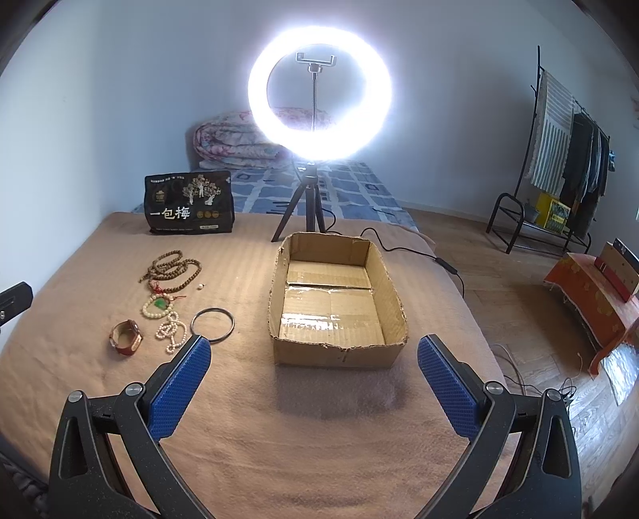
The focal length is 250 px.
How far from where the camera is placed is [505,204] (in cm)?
155.9

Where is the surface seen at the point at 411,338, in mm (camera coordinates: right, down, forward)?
(154, 116, 354)

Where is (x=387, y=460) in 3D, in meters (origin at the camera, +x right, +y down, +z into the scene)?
(0.082, 0.217, 0.200)

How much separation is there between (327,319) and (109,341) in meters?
0.360

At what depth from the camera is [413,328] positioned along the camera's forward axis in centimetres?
37.2

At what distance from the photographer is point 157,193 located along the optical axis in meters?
0.497

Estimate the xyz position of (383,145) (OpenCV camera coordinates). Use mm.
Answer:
(492, -844, 1531)

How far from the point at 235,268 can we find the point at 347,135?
32.8cm

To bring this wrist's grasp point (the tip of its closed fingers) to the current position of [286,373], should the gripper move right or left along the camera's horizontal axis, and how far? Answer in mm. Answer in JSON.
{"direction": "left", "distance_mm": 35}

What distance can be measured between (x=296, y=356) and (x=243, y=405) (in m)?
0.089

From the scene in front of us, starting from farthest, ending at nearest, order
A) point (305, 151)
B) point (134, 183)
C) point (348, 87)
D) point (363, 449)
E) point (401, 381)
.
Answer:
1. point (348, 87)
2. point (134, 183)
3. point (305, 151)
4. point (401, 381)
5. point (363, 449)

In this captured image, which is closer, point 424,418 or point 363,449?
point 363,449

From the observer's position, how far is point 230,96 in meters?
1.285

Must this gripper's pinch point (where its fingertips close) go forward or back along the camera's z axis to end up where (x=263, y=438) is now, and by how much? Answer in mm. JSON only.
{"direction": "forward", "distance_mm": 88}

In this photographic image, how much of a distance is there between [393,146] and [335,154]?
4.540 ft

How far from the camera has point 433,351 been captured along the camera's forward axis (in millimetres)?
89

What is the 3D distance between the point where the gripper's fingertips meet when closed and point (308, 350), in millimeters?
144

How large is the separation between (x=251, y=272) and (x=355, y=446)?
0.348 metres

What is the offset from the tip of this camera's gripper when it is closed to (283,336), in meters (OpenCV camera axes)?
(-0.043, 0.064, 0.204)

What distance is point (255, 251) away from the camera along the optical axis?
1.700ft

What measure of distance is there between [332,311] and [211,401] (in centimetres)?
22.5

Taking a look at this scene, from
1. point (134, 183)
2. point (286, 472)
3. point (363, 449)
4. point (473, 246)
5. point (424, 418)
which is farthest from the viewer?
point (473, 246)

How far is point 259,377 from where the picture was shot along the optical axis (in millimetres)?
283

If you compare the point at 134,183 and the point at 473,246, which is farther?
the point at 473,246

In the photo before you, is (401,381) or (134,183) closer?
(401,381)

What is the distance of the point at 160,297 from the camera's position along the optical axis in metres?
0.373

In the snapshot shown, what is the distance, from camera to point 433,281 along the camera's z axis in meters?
0.490
